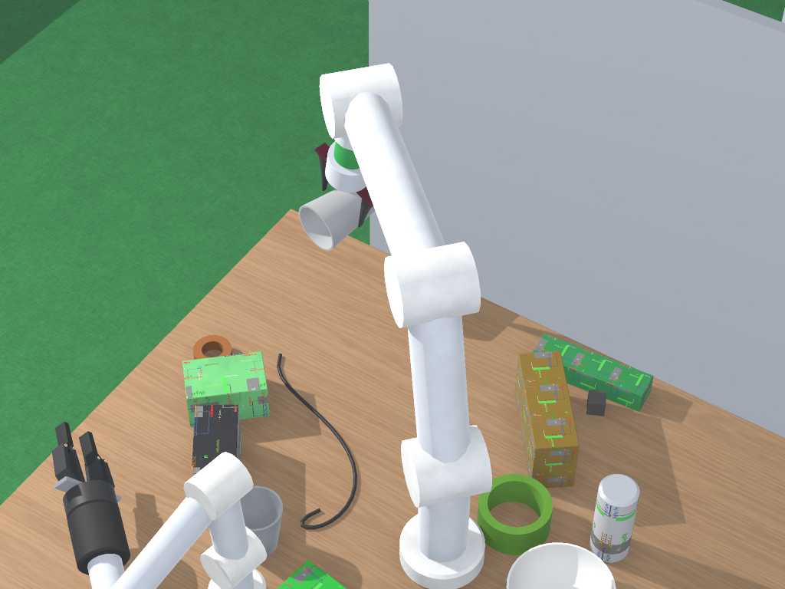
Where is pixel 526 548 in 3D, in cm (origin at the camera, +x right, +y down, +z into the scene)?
(17.9, 34.0, 227.0)

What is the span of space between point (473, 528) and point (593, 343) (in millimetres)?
731

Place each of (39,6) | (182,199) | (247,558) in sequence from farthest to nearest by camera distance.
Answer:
(39,6) → (182,199) → (247,558)

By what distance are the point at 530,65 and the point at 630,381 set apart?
0.51 meters

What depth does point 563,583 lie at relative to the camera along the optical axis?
2.24m

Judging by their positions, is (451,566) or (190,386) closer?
(451,566)

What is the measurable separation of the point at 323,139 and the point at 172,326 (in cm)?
69.5

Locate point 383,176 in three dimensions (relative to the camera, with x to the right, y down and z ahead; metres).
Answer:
(-0.011, -0.148, 2.116)

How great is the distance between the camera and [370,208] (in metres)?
2.51

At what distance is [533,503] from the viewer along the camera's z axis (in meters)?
2.32

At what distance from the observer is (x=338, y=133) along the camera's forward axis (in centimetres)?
226.5

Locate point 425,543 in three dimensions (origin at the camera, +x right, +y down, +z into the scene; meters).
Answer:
(0.043, 0.325, 2.215)

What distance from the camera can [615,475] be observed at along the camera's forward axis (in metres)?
2.20

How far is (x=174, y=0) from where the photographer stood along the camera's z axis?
4544mm

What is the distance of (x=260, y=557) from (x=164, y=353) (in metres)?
0.48

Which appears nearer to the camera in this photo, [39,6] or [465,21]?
[465,21]

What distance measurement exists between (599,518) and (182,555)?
0.55 meters

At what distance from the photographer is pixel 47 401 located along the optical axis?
3601 millimetres

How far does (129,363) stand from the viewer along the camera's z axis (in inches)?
144.65

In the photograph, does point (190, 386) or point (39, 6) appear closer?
point (190, 386)

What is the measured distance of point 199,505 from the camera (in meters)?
2.04

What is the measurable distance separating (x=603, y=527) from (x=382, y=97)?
63.6 cm

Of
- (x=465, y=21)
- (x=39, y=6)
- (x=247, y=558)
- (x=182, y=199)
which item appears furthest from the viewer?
(x=39, y=6)
